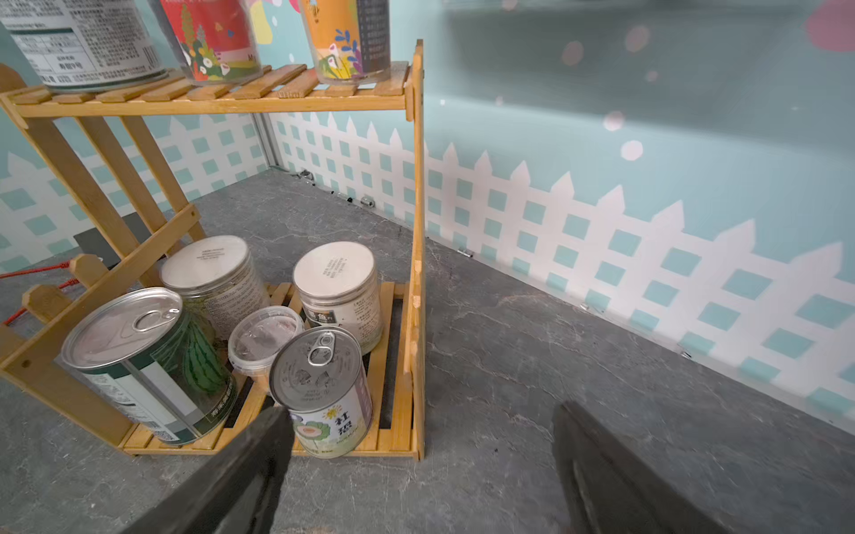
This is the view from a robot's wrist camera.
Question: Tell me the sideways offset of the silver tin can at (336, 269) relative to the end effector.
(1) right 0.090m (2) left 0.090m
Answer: (2) left 0.090m

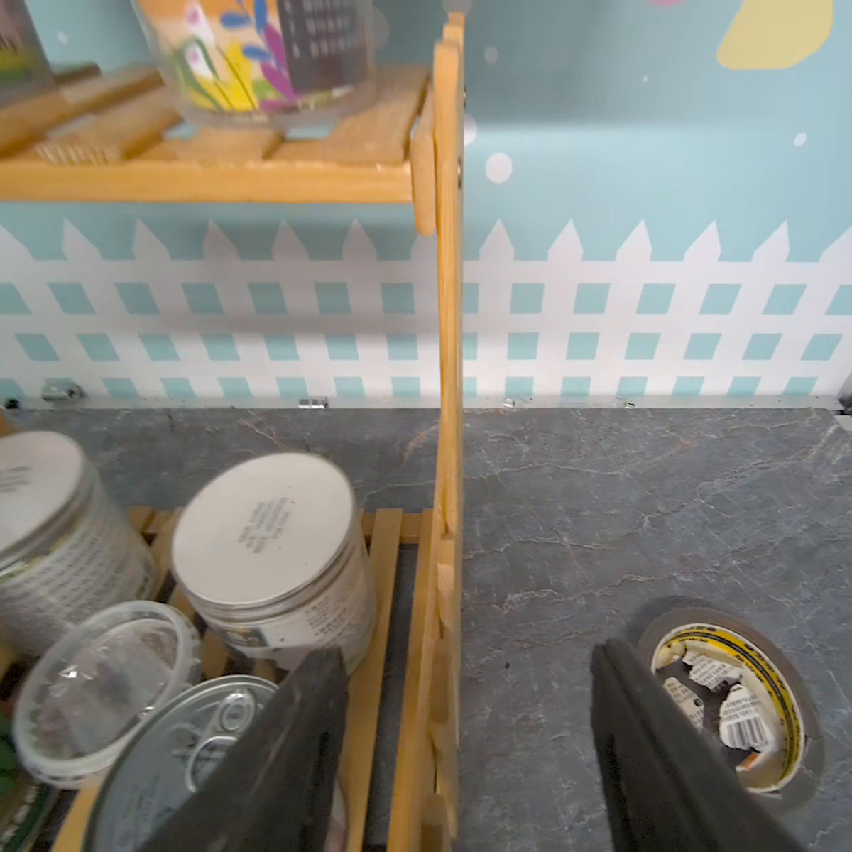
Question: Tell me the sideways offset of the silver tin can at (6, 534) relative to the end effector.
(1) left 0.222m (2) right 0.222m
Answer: (1) left 0.222m

